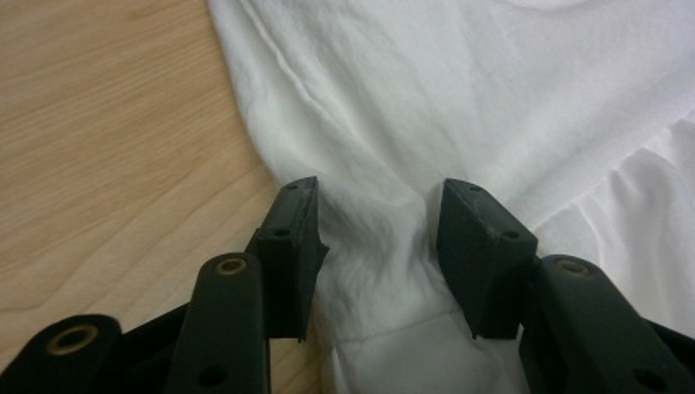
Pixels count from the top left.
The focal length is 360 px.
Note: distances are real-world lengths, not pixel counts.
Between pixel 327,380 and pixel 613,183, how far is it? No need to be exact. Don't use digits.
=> eleven centimetres
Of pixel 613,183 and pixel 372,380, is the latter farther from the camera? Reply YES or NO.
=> NO
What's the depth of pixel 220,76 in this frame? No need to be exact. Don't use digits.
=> fourteen centimetres
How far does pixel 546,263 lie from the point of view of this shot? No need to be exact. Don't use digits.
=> seven centimetres
